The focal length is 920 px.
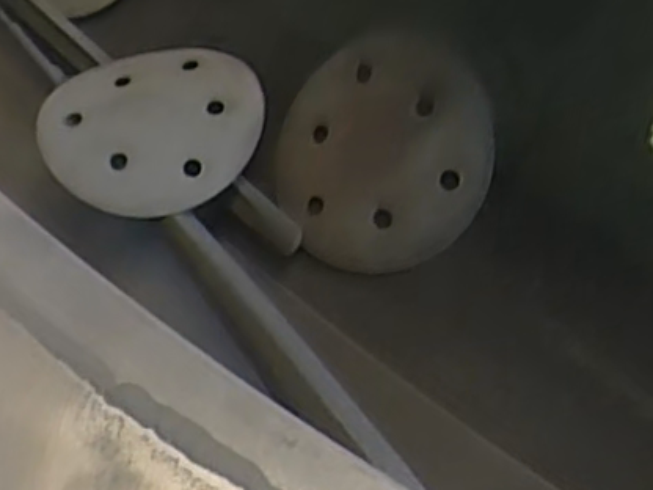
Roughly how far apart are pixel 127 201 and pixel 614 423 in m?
0.267

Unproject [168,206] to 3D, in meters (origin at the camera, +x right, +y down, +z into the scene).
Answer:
(-0.083, -0.020, 0.482)

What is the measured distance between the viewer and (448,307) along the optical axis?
474 mm

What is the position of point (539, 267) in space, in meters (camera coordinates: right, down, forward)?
(0.105, 0.011, 0.459)

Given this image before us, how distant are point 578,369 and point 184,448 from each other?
195mm

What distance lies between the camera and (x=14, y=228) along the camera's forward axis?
0.454 m

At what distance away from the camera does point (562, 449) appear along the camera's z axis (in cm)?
45.6

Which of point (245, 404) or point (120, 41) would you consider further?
point (120, 41)

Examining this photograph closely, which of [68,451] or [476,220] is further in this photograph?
[476,220]

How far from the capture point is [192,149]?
1.624ft

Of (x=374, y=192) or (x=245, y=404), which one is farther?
(x=374, y=192)

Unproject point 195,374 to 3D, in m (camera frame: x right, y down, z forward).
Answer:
(-0.060, 0.059, 0.420)

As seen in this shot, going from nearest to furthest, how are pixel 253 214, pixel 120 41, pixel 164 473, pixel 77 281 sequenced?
pixel 164 473 < pixel 77 281 < pixel 253 214 < pixel 120 41

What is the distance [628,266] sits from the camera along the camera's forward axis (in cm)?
45.1

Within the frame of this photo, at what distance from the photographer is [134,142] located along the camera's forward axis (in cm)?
49.7

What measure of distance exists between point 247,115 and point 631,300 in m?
0.220

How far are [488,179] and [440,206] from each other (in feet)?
0.091

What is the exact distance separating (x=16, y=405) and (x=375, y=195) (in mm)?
206

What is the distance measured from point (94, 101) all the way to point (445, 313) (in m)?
0.225

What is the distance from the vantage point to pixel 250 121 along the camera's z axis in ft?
1.644

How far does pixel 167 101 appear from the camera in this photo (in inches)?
20.20

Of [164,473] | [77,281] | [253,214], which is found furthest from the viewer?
[253,214]

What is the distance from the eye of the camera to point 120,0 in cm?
56.3
